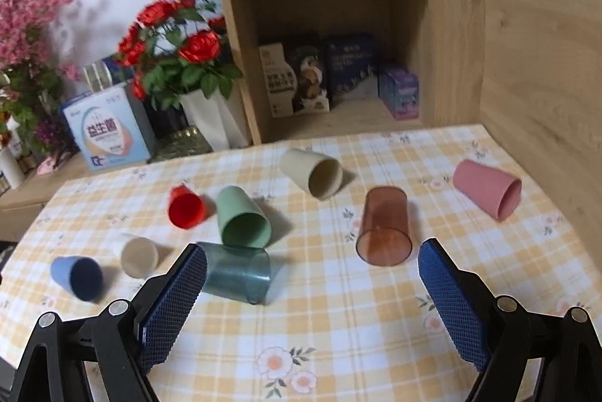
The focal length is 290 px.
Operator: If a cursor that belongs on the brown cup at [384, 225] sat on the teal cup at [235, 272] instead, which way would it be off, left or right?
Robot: Left.
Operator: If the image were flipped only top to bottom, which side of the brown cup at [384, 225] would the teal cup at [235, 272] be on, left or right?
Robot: Left.
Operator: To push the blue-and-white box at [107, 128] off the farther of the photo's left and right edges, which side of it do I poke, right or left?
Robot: Left.
